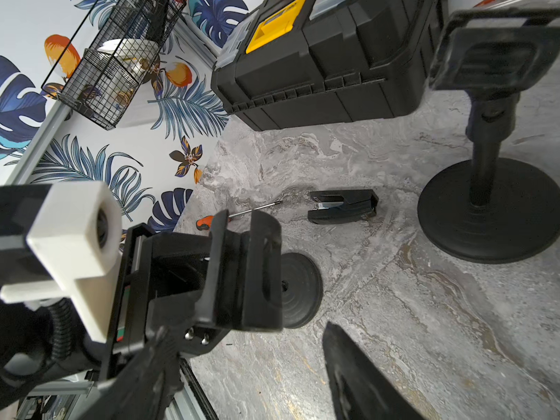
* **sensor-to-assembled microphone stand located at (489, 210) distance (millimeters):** 245
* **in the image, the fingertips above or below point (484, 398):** above
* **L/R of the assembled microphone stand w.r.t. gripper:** right
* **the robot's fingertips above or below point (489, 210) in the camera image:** below
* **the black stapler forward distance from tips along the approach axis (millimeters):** 254
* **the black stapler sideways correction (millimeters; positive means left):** -137
